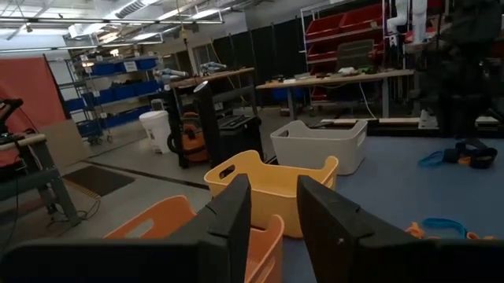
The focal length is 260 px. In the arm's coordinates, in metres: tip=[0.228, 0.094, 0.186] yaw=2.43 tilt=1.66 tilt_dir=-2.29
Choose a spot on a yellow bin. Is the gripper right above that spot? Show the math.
Yellow bin: pixel (272, 178)
Where the gripper would land: below the image
Error right in the image ≈ 0.001 m
Error up in the image ≈ 0.369 m
Image right, in the arm's axes = (cos(yaw), sin(yaw)) = (cos(2.43), sin(2.43)) = (-0.757, 0.653)
Image up, in the arm's axes = (-sin(yaw), cos(yaw)) = (-0.653, -0.757)
Move = error right · image right + error up · image up = 0.001 · (-0.757, 0.653) + 0.369 · (-0.653, -0.757) = (-0.242, -0.279) m
New position = tip + move = (0.228, 0.094) + (-0.242, -0.279) = (-0.014, -0.185) m
Distance to move = √((-0.242)² + (-0.279)²) = 0.369 m
Lined up (within 0.02 m)? 0.369 ≥ 0.02, so no
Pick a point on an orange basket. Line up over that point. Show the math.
Orange basket: pixel (172, 208)
Where the gripper would land: below the image
Error right in the image ≈ -0.153 m
Error up in the image ≈ 0.238 m
Image right, in the arm's axes = (cos(yaw), sin(yaw)) = (cos(2.43), sin(2.43)) = (-0.757, 0.653)
Image up, in the arm's axes = (-sin(yaw), cos(yaw)) = (-0.653, -0.757)
Move = error right · image right + error up · image up = -0.153 · (-0.757, 0.653) + 0.238 · (-0.653, -0.757) = (-0.040, -0.280) m
New position = tip + move = (0.228, 0.094) + (-0.040, -0.280) = (0.188, -0.186) m
Distance to move = √((-0.040)² + (-0.280)²) = 0.283 m
Lined up to begin with (within 0.02 m)? 0.283 ≥ 0.02, so no
